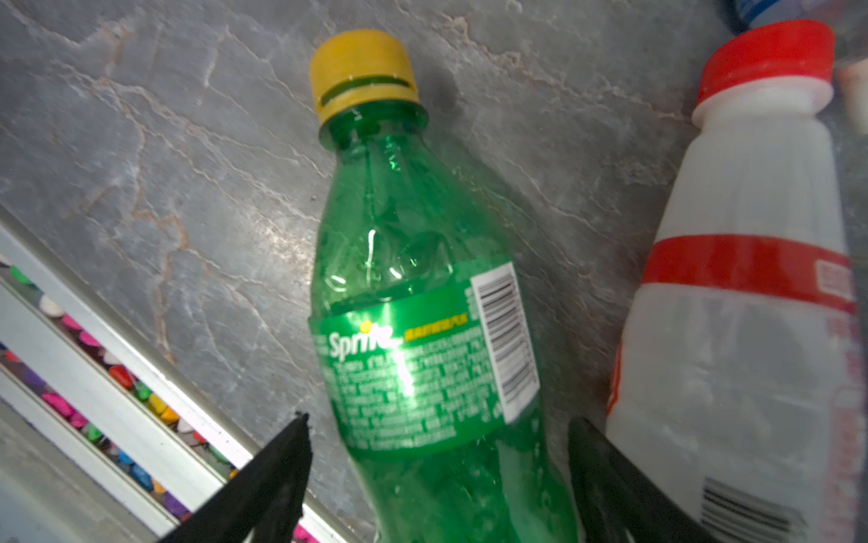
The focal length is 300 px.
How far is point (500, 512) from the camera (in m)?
0.069
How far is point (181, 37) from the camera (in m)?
0.118
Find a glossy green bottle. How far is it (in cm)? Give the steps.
Position in the image: (412, 282)
Edge pixels: (310, 326), (514, 274)
Size in pixels = √((514 − 310)² + (326 − 274)²) = 211 px
True size ≈ 5.0 cm
Depth = focal length × true size ÷ size in pixels = 300 × 5.0 ÷ 211 = 7.1 cm
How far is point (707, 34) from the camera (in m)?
0.112
